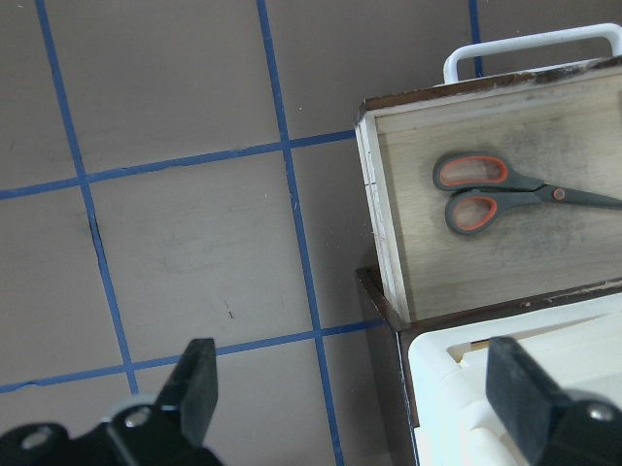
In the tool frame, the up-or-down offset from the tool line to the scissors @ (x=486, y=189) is 22 mm up.
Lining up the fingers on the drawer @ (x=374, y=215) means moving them 34 mm to the right and 1 mm up.
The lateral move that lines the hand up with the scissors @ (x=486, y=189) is 140 mm to the right.
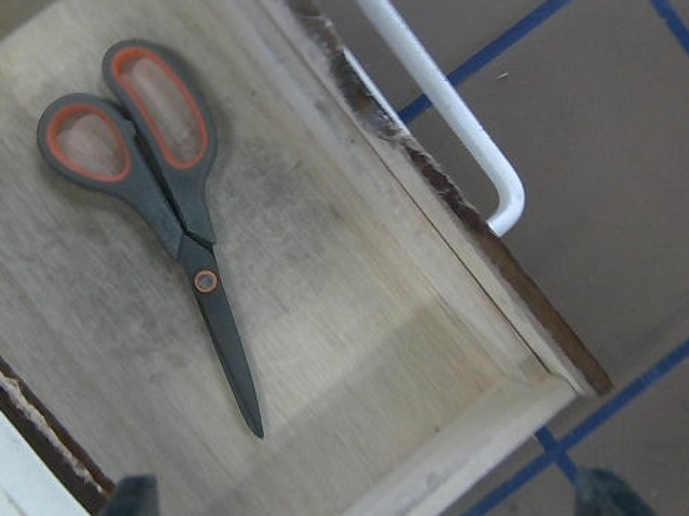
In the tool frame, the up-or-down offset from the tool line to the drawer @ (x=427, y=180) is 70 mm up.
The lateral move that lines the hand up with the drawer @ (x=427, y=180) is 34 mm to the right.
